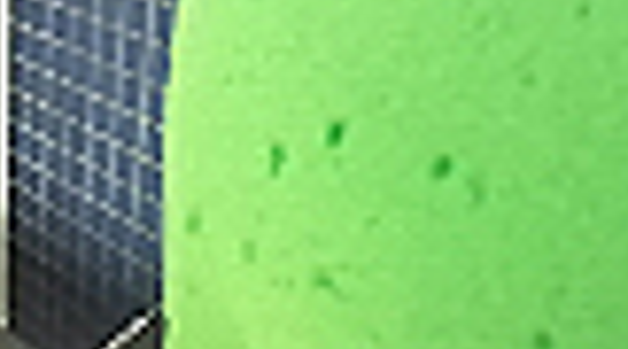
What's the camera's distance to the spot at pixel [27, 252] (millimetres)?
1175 mm.
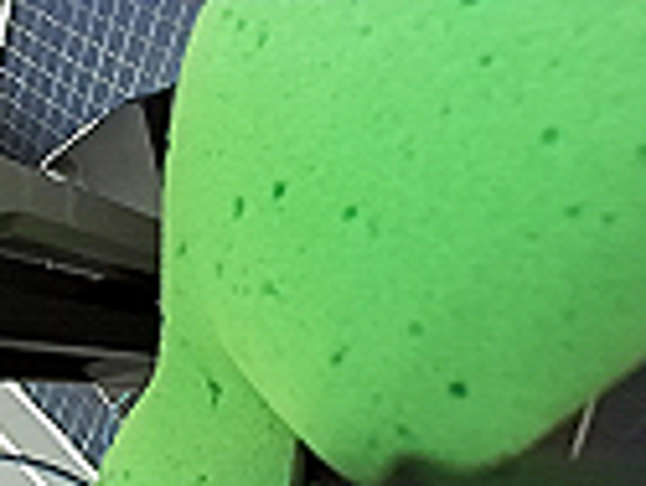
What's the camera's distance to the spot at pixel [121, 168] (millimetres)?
512 mm.
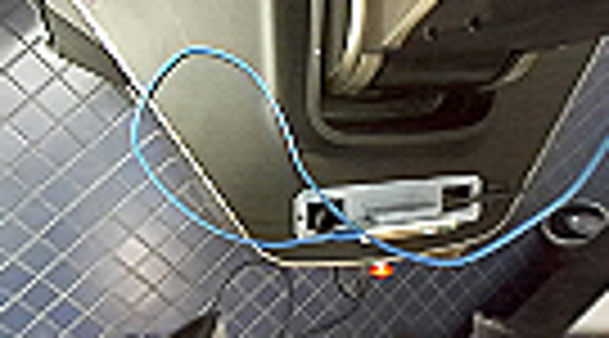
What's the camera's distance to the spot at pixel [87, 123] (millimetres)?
589 mm.
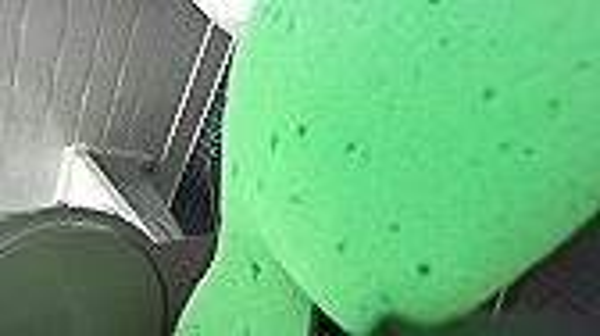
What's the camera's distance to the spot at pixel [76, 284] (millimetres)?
184 mm.
